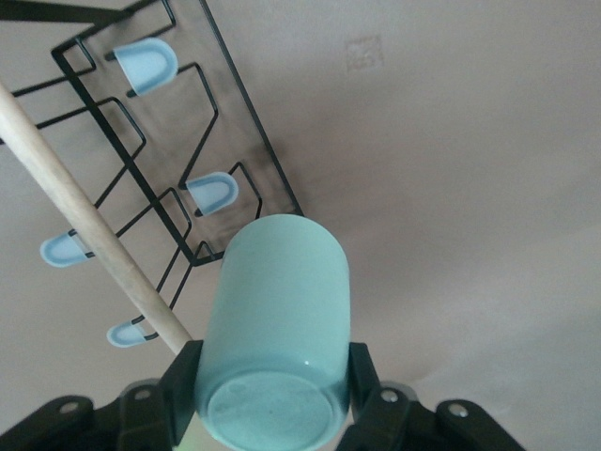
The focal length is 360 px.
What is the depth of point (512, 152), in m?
0.332
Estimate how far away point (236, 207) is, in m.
0.361
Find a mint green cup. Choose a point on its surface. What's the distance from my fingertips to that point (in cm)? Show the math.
Where the fingertips would meet: pixel (278, 359), depth: about 16.4 cm
Mint green cup: pixel (272, 390), depth: about 11.9 cm
Ahead = object depth - fingertip depth = 11.9 - 16.4 = -4.5 cm
Right of the fingertips: about 0.1 cm
Down from the fingertips: about -0.6 cm
Straight-line distance = sqrt(ahead^2 + right^2 + down^2) = sqrt((-4.5)^2 + 0.1^2 + (-0.6)^2) = 4.5 cm
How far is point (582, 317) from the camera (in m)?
0.427
